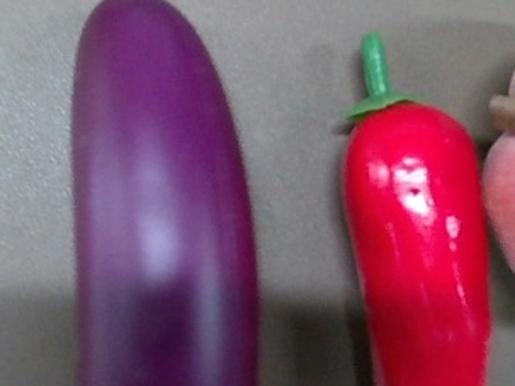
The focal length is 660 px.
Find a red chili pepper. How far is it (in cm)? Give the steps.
Position in the image: (413, 206)
Endpoints: (364, 299), (488, 291)
Apparent size = sqrt((488 - 364)**2 + (299 - 291)**2) = 124 px
Physical size ~ 2.8 cm
Distance from the camera = focal length * physical size / apparent size = 660 * 2.8 / 124 = 14.9 cm
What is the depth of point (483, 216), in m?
0.15
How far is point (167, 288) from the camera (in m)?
0.12
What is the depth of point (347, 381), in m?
0.17
